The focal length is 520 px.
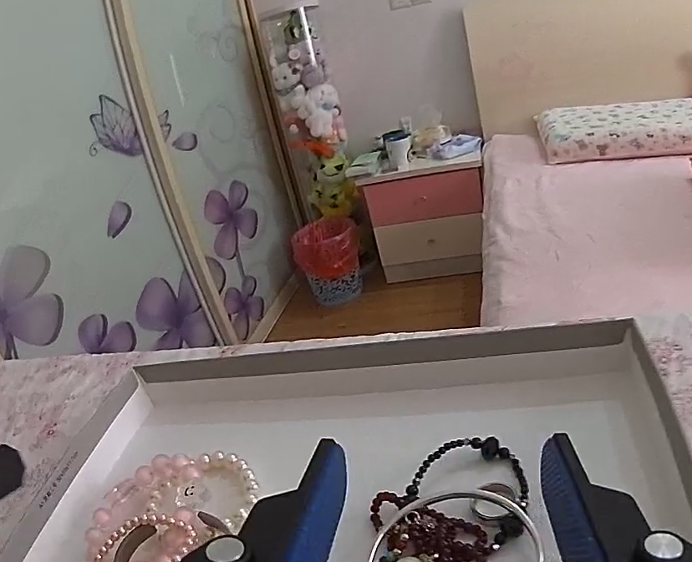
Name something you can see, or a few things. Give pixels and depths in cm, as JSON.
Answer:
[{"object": "tray", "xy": [655, 396], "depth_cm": 19.7}]

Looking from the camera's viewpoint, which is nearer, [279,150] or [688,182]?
[688,182]

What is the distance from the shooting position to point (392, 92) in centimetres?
206.2

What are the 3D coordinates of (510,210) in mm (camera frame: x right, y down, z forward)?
(425, -189, 1299)

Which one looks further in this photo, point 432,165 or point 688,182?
point 432,165

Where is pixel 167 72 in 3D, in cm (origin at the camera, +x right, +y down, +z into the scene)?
(-60.8, -68.1, 153.2)

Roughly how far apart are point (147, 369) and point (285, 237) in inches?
75.61

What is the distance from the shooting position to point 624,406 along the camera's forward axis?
0.22 m

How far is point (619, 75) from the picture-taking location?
169.0cm

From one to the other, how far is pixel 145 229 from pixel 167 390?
1.22 metres

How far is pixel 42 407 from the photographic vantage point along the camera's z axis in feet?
1.33

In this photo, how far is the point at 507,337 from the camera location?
0.26 m

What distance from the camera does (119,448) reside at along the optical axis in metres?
0.31

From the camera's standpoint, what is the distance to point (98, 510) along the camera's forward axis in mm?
246

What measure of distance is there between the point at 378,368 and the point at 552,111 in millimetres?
1769

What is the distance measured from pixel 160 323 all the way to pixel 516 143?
1386 millimetres

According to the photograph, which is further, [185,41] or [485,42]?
[485,42]

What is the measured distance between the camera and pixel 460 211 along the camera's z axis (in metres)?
1.84
